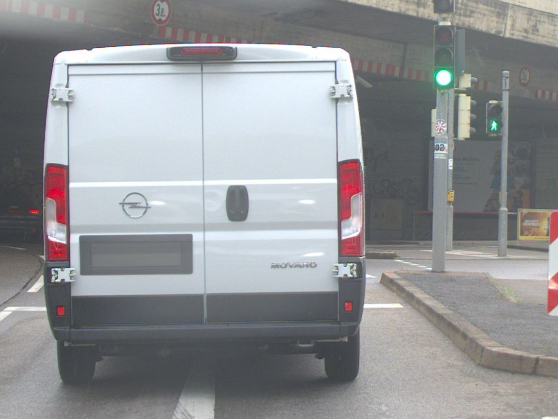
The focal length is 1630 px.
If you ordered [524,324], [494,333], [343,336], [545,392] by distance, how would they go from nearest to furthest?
[343,336], [545,392], [494,333], [524,324]

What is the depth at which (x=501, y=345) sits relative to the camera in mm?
11896

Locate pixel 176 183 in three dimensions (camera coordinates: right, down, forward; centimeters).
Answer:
(-62, -16, 988)

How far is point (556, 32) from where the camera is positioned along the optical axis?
39613mm

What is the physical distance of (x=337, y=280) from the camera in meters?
9.90

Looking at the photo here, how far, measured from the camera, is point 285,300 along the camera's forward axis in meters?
9.92

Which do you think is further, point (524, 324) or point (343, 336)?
point (524, 324)

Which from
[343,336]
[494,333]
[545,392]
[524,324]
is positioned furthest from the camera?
[524,324]

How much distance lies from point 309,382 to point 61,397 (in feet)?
5.20

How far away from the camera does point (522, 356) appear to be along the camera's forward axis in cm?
1148

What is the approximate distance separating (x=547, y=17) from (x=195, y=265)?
30.4m

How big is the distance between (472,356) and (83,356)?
11.7ft

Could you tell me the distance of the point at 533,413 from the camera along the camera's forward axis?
31.6ft

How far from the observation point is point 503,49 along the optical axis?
41.3 metres

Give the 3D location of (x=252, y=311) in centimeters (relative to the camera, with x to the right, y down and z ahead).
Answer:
(-16, 62, 991)

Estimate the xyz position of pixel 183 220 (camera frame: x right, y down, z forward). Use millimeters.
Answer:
(-575, 64, 9844)

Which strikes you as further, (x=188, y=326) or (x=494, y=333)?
(x=494, y=333)

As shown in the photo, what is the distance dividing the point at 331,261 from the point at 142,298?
3.83 feet

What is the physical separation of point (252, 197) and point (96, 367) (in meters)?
1.62

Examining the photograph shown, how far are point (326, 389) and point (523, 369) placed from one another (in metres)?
2.22

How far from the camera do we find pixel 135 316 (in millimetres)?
9868

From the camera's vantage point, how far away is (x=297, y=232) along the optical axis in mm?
9893

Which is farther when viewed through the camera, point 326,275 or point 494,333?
point 494,333
